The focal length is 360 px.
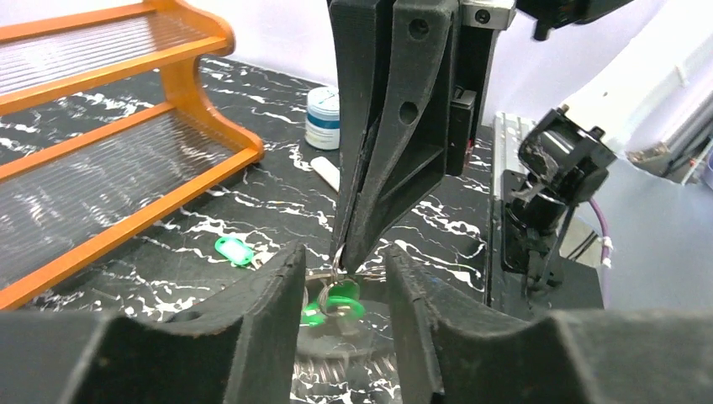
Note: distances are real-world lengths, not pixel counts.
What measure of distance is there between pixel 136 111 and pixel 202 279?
1.135 ft

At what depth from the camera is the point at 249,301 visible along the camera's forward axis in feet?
0.275

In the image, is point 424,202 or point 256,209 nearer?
point 256,209

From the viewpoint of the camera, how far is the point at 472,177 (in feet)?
1.791

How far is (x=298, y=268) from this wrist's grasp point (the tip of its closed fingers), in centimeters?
2.3

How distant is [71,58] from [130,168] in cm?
14.7

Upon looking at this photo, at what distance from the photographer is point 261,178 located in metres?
0.480

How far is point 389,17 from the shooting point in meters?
0.148

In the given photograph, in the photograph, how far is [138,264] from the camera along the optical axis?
1.190 ft

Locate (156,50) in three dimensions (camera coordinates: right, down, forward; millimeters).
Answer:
(-205, -165, 382)

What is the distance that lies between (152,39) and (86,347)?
46.0 cm

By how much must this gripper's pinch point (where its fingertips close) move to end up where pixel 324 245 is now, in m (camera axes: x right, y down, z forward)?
(-0.026, 0.027, 0.264)

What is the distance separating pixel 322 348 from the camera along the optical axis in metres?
0.328

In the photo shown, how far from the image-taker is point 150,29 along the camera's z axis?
414 mm

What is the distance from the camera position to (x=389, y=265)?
0.137m

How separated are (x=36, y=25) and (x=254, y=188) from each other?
0.271 m

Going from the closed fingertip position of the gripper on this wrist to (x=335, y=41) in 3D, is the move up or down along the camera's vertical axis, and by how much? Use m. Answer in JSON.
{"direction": "up", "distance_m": 0.087}

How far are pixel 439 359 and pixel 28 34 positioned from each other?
47.9 centimetres

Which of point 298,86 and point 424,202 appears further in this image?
point 298,86

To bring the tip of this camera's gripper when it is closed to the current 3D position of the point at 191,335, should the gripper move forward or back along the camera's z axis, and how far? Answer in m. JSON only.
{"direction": "back", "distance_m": 0.104}

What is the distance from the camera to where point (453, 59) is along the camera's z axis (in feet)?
0.501

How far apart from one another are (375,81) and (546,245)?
14.98 inches

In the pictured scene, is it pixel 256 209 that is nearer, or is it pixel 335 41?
pixel 335 41

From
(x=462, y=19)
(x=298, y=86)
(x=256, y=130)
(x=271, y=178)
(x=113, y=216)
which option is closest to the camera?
(x=462, y=19)

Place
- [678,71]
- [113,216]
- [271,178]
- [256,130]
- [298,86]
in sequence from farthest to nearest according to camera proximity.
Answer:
[298,86] > [256,130] > [271,178] > [113,216] > [678,71]

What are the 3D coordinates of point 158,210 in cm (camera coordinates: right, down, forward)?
(-20.6, 0.6, 38.9)

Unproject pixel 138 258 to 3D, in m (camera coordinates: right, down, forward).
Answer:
(-0.216, 0.054, 0.368)
